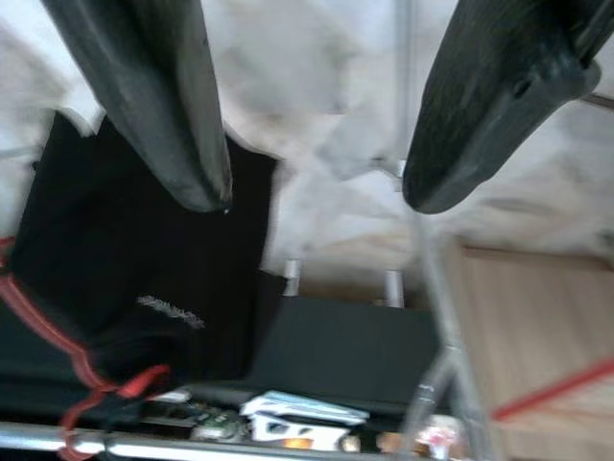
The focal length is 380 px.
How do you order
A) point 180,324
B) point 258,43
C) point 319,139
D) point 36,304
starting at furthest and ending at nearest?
1. point 319,139
2. point 258,43
3. point 180,324
4. point 36,304

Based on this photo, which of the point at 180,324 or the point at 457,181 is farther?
the point at 180,324

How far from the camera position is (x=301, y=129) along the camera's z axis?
1.010m

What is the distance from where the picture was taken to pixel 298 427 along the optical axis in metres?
1.103

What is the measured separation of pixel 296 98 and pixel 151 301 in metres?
0.619

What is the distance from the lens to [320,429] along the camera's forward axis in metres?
1.105

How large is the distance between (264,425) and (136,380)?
747mm

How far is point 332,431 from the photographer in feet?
3.627

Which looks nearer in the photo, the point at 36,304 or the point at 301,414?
the point at 36,304

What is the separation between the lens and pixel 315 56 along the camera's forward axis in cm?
86.3

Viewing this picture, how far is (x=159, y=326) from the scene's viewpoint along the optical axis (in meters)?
0.541

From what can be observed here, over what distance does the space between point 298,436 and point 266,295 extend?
24.80 inches

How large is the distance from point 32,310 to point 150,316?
0.141m

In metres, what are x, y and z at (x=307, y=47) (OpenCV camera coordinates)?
(0.000, -0.426, 0.851)

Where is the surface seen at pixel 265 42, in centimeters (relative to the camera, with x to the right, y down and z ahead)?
(-9.4, -43.7, 85.1)

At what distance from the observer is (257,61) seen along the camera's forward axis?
88.4 centimetres

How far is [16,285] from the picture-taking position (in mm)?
438
